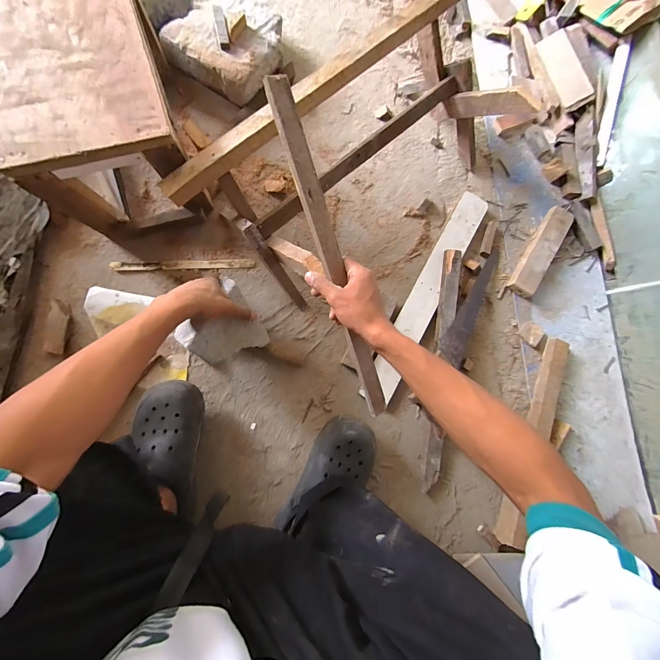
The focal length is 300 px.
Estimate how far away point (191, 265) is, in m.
0.606
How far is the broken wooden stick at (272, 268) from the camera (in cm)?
55.8
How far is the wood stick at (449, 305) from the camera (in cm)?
63.0
